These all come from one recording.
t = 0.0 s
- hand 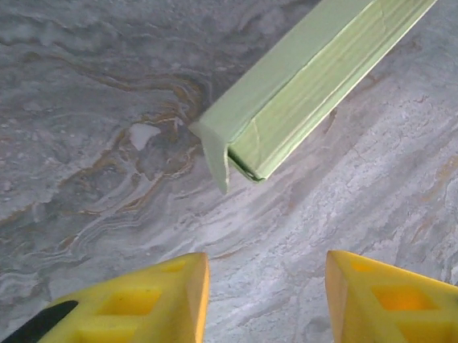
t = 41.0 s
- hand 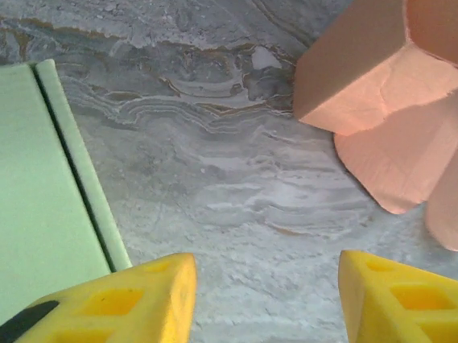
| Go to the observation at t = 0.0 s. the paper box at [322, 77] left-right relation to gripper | Right. |
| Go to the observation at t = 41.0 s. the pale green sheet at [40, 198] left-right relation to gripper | Left. |
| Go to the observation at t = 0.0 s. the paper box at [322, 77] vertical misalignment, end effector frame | 3.9 cm up. |
